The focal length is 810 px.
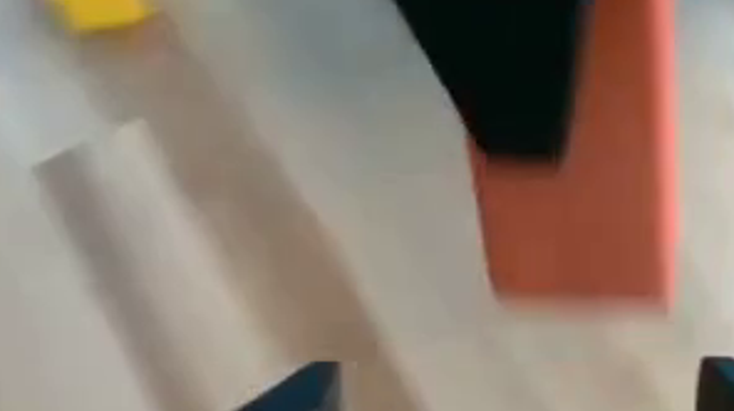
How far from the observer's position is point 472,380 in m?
0.31

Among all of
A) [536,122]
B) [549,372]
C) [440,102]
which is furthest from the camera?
[440,102]

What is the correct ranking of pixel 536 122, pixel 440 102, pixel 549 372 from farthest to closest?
pixel 440 102
pixel 549 372
pixel 536 122

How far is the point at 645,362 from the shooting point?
321mm

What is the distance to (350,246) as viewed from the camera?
1.066ft

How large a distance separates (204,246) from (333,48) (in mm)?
99

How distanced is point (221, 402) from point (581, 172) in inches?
8.37

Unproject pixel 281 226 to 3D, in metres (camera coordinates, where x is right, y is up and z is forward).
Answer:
(-0.033, -0.009, 0.325)

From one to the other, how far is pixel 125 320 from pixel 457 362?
0.13 meters

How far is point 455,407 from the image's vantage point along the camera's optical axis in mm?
311

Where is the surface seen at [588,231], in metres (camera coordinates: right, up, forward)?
(0.038, -0.005, 0.135)

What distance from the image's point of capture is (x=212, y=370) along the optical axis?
12.12 inches

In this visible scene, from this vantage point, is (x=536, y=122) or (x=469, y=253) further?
(x=469, y=253)

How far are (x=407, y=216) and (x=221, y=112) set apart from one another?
8.6cm

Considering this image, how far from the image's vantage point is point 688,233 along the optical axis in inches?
13.31

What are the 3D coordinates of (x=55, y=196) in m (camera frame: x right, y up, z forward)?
(-0.117, 0.003, 0.322)

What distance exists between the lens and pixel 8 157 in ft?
1.06

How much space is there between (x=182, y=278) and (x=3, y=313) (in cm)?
6.4

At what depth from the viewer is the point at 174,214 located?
0.32m

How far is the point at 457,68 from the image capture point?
115 mm

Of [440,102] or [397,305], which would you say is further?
[440,102]

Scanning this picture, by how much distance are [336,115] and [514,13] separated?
23.4cm
